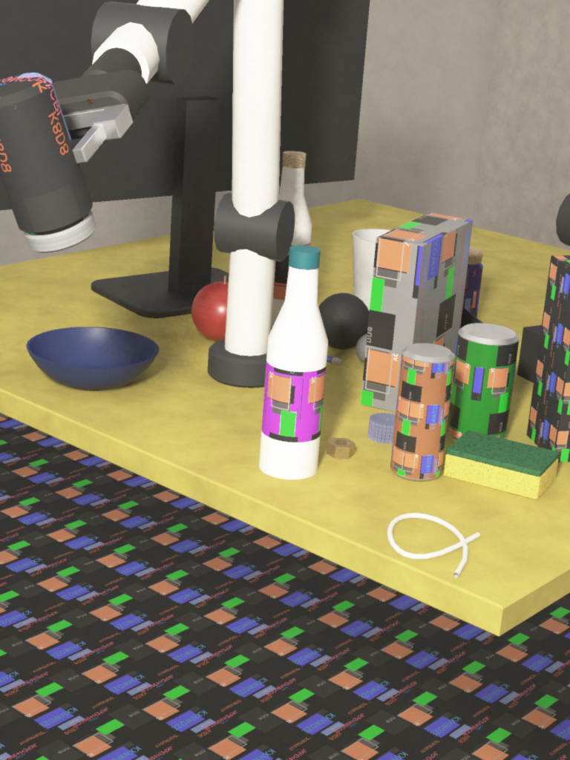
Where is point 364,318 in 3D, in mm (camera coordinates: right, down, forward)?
(101, -79, 1809)

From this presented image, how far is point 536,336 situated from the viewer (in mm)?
1750

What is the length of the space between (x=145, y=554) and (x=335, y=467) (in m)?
1.928

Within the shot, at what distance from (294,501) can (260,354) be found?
0.339 m

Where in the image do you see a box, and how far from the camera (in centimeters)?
[413, 297], 158.3 centimeters

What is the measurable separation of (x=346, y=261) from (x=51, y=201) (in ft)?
3.946

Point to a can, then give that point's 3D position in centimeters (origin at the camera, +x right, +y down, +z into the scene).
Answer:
(482, 380), at (21.2, 0.0, 152.6)

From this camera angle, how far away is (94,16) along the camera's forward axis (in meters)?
1.801

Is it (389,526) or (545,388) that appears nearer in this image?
(389,526)

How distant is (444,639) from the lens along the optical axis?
3057mm

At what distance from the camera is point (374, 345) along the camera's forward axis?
5.320 ft

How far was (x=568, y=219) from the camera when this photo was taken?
1894mm

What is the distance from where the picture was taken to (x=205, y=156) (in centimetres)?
193.8

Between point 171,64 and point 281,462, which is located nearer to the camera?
point 171,64

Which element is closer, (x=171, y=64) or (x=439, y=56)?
(x=171, y=64)

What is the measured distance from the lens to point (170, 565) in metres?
3.292

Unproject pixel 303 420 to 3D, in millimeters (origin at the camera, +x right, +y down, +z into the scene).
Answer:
(19, 40, 1412)

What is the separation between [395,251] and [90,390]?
38.2cm

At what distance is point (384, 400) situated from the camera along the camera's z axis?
163.5cm
